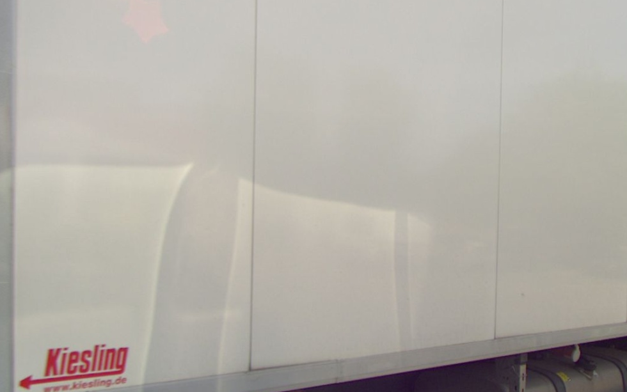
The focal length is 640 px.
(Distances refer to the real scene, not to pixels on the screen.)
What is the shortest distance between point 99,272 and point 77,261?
0.06 metres

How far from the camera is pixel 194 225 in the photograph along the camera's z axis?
1723 millimetres

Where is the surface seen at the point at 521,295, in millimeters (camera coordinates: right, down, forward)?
(948, 436, 2826)

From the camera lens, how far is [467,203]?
2.62 m

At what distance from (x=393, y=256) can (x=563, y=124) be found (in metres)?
1.35

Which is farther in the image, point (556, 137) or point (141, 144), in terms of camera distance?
point (556, 137)

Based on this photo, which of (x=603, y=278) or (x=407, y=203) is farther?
(x=603, y=278)

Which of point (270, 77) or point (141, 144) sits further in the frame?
point (270, 77)

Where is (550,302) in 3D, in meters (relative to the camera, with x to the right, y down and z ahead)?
(1.14, 0.49, 2.98)

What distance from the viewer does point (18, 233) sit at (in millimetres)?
1514

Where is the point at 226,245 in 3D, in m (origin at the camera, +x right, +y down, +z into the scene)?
(-0.26, 0.14, 1.87)

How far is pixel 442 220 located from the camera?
2499 mm

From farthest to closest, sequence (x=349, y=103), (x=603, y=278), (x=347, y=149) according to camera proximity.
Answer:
(x=603, y=278) > (x=347, y=149) > (x=349, y=103)

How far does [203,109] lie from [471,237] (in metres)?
1.29

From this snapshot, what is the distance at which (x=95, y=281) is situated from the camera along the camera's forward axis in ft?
4.93

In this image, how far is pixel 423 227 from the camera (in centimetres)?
241

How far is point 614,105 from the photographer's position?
3385mm

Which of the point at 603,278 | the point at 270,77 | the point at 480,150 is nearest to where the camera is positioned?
the point at 270,77

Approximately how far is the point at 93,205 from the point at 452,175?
1518 mm

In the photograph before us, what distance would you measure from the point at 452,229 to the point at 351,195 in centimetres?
66

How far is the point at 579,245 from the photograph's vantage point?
3150 millimetres

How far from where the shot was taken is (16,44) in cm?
151

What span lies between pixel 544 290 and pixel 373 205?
124 cm
